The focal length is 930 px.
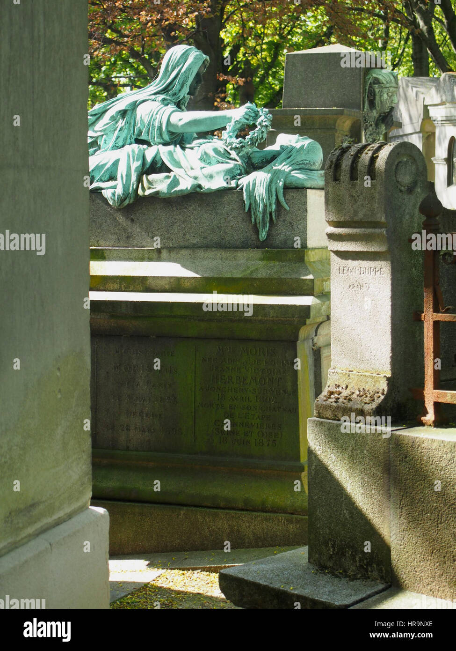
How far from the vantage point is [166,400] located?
24.3ft

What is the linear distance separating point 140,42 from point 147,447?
12105 mm

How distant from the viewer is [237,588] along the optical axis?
472 cm

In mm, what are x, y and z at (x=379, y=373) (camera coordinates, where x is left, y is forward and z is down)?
(-743, 4543, 235)

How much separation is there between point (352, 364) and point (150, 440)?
10.4 feet

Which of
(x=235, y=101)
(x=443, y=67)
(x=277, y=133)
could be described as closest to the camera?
(x=277, y=133)

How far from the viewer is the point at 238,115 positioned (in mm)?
7523

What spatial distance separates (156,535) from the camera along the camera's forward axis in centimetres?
731

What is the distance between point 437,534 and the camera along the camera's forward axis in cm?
420

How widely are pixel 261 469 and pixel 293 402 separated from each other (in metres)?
0.56

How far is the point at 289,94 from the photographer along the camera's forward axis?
10.3 m

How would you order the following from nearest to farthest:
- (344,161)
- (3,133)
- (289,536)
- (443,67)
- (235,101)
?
(3,133), (344,161), (289,536), (443,67), (235,101)

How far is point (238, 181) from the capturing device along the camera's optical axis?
7.33 meters

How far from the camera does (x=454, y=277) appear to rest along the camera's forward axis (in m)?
4.77

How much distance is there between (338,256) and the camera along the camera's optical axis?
4734 millimetres

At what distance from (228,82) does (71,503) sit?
16.1 meters

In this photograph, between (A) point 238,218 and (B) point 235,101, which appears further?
(B) point 235,101

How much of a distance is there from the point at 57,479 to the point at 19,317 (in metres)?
0.79

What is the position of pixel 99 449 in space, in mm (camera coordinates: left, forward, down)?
(1060, 7664, 1023)

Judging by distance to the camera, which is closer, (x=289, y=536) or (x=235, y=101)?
(x=289, y=536)

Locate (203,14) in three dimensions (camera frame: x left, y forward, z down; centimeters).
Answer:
(43, 1639, -549)

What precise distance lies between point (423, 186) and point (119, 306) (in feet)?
11.0

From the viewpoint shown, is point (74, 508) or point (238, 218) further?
point (238, 218)
